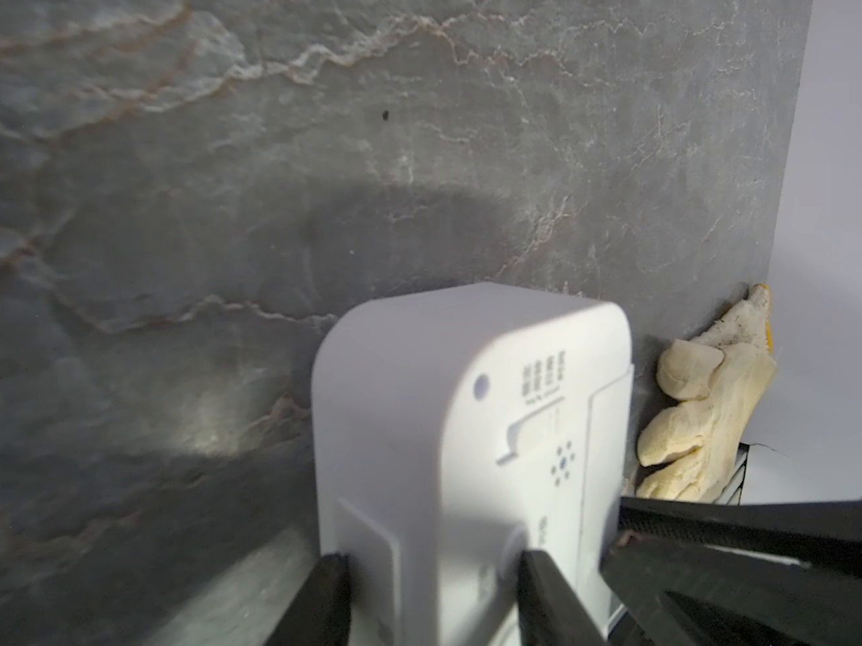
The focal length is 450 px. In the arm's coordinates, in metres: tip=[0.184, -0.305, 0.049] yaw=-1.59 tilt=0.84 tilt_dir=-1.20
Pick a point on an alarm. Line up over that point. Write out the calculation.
Alarm: pixel (470, 416)
Where the gripper would land: (423, 578)
Gap right in the image ≈ -0.004 m
Gap up in the image ≈ 0.039 m
Image right, in the arm's axes = (cos(yaw), sin(yaw)) = (cos(-1.59), sin(-1.59)) = (-0.019, -1.000)
Image up, in the arm's axes = (-sin(yaw), cos(yaw)) = (1.000, -0.019)
Move = gap right · image right + gap up · image up = -0.004 · (-0.019, -1.000) + 0.039 · (1.000, -0.019) = (0.039, 0.003) m
New position = tip + move = (0.184, -0.305) + (0.039, 0.003) = (0.223, -0.302) m
Length of the move = √(0.039² + 0.003²) = 0.039 m
Lined up to begin with (within 0.02 m)? 0.039 ≥ 0.02, so no
